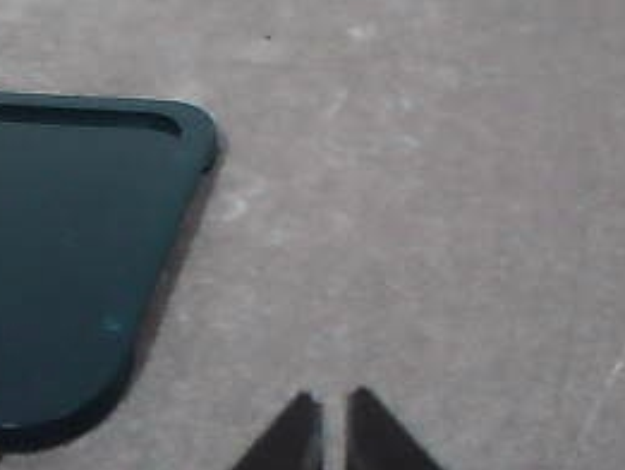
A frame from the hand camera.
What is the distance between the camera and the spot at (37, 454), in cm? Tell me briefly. The spot at (37, 454) sits 27.4 centimetres from the camera.
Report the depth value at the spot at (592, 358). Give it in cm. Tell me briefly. The camera sees the spot at (592, 358) at a depth of 29.9 centimetres.
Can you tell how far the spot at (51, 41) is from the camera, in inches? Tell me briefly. From the viewpoint of this photo, the spot at (51, 41) is 17.8 inches away.
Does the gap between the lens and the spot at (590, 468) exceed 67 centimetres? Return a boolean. False
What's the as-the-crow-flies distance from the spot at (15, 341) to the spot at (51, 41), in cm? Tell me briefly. Going straight from the spot at (15, 341) to the spot at (51, 41) covers 19.0 centimetres.
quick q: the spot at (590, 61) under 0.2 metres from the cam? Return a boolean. False
